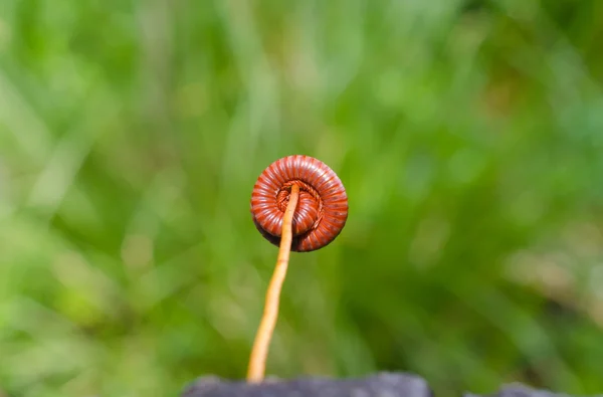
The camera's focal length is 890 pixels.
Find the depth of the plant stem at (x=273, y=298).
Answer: about 155 mm
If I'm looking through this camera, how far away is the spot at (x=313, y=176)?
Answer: about 178 mm
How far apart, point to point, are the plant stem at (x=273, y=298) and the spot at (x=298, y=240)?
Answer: about 26 mm
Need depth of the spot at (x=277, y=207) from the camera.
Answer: about 178 mm
